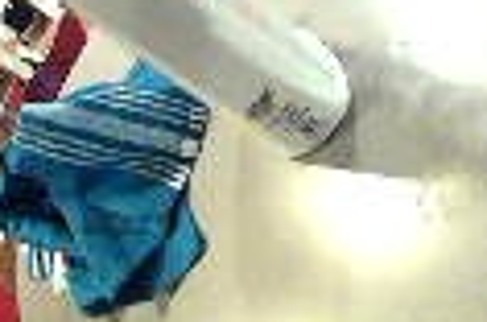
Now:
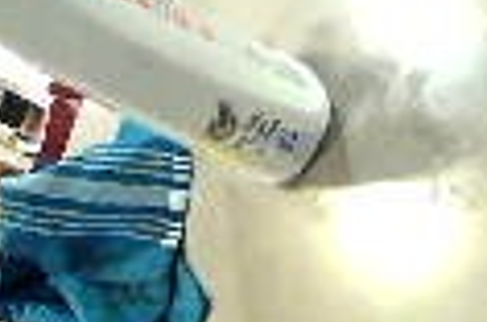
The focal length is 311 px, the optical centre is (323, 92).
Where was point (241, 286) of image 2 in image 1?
[235, 237]
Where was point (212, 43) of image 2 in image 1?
[262, 31]
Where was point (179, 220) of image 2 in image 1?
[187, 166]
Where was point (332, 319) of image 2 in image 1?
[312, 282]
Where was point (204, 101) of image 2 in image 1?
[247, 83]
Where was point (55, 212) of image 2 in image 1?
[71, 141]
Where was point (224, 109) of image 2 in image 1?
[266, 97]
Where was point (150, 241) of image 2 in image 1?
[157, 180]
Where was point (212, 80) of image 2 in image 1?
[254, 64]
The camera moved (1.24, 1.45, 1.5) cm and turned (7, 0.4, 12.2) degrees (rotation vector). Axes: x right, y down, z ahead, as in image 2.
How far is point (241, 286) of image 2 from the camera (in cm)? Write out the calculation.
Same point in image 1: (235, 237)
Lens distortion: too large to triangulate
Estimated depth ≈ 15.4 cm
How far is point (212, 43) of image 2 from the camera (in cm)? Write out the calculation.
Same point in image 1: (262, 31)
Lens distortion: small
Corrected for the turn = (262, 31) rotated by (-7, -0.4, -12.2) degrees = (253, 84)
Shift in x = 253 - 212 = 41 px
Pixels from centre = 253 - 323 = -70 px
Depth = (focal length * move right - pixels from centre * move ahead) / shift = (311 * 1.24 - (-70) * 1.5) / 41 = (385.64 - (-105)) / 41 = 490.64 / 41 = 12.0 cm
